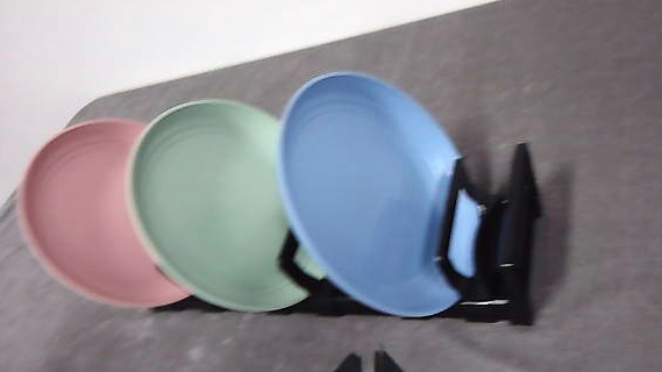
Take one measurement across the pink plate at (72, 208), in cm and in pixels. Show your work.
Real span ~ 17.7 cm
Edge pixels: (71, 127), (115, 303)
Span in pixels = sqrt((115 - 71)**2 + (303 - 127)**2) = 181 px
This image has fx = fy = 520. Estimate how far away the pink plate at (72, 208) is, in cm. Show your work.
Distance = focal length * real span / span in pixels = 520 * 17.7 / 181 = 50.9 cm
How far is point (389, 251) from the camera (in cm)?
41.0
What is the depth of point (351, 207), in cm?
40.2
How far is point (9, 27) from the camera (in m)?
0.903
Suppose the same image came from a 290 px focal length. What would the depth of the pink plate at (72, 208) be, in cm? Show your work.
Distance = focal length * real span / span in pixels = 290 * 17.7 / 181 = 28.4 cm
